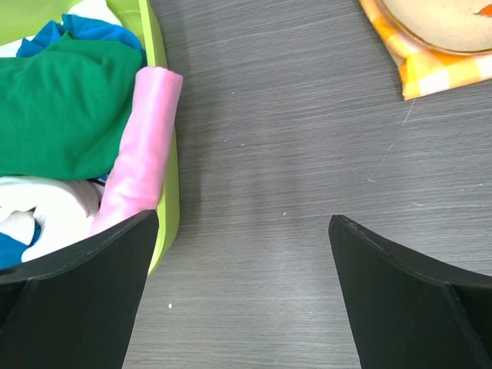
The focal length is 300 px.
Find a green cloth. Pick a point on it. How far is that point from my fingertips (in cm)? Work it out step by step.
Where the fingertips would meet: pixel (241, 220), depth ≈ 14.9 cm
Green cloth: pixel (65, 98), depth ≈ 25.7 cm
Ahead = object depth − fingertip depth = 25.7 − 14.9 = 10.8 cm
Right of the fingertips ≈ -15.4 cm
Down from the fingertips ≈ -9.2 cm
Total distance = √(ahead² + right² + down²) = √(10.8² + (-15.4)² + (-9.2)²) = 20.9 cm
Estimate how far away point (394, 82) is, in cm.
31.1
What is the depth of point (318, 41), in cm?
33.3
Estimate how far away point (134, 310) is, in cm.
12.3
